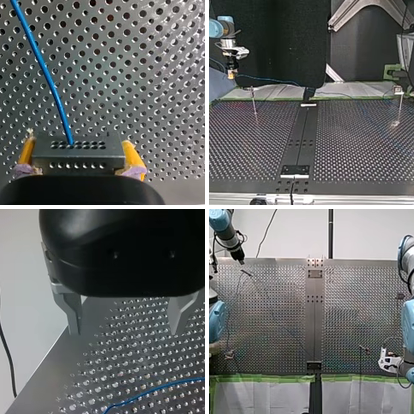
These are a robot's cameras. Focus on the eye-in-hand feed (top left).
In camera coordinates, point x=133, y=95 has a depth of 0.377 m.
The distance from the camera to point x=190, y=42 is 0.353 m.
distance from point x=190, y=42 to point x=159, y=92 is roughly 0.076 m
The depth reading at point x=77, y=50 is 0.344 m.
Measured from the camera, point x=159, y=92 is 0.378 m away.
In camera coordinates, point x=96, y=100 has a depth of 0.379 m.
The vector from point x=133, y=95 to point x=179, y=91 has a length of 0.065 m.
